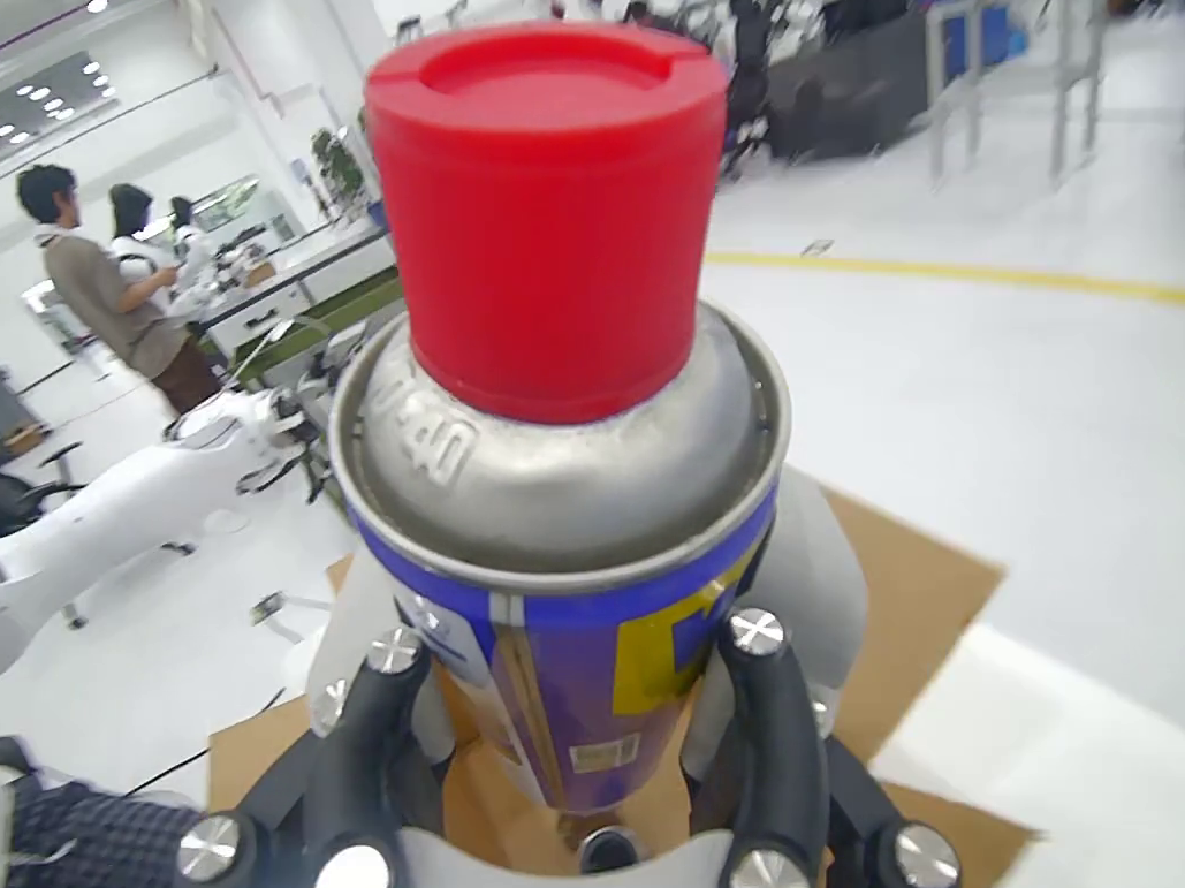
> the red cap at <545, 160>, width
33 millimeters
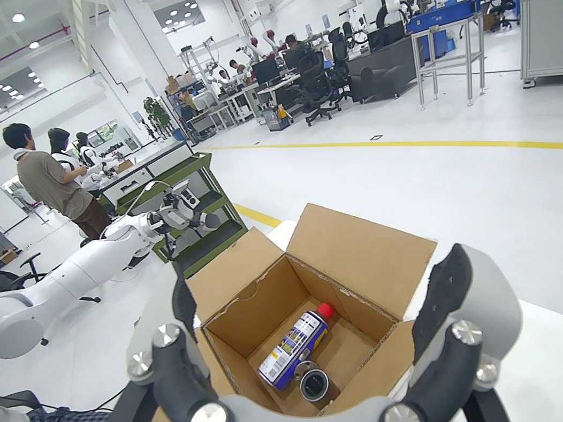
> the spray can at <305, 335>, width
63 millimeters
